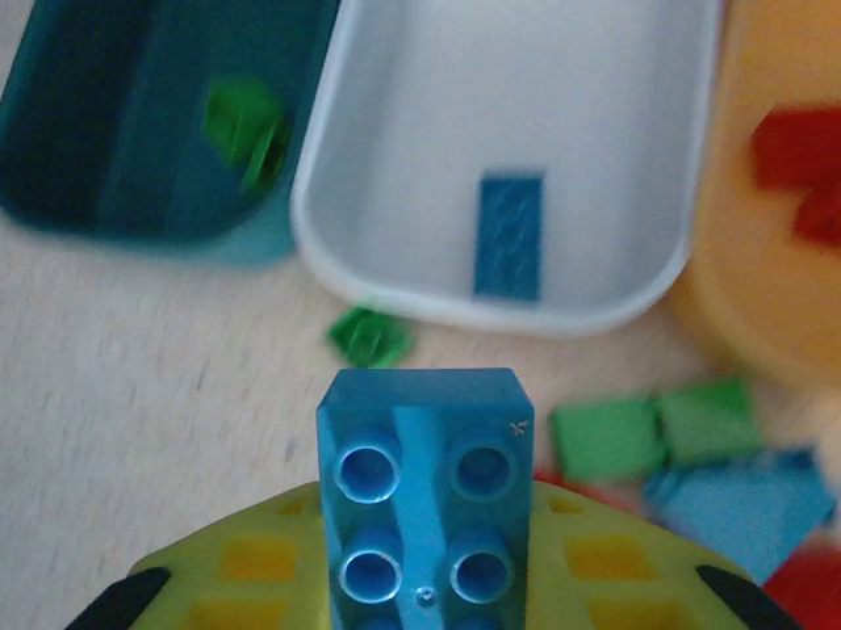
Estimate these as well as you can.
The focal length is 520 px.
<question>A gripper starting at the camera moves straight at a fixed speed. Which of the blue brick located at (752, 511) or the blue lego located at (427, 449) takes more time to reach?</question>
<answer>the blue brick</answer>
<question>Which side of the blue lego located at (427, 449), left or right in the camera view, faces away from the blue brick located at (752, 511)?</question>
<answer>left</answer>
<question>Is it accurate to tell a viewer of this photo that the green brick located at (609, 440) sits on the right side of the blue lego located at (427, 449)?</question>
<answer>yes</answer>
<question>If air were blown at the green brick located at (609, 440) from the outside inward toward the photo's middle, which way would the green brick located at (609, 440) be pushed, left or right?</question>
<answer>left</answer>
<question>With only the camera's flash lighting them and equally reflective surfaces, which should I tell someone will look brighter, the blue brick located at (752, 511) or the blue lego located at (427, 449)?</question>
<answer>the blue lego</answer>
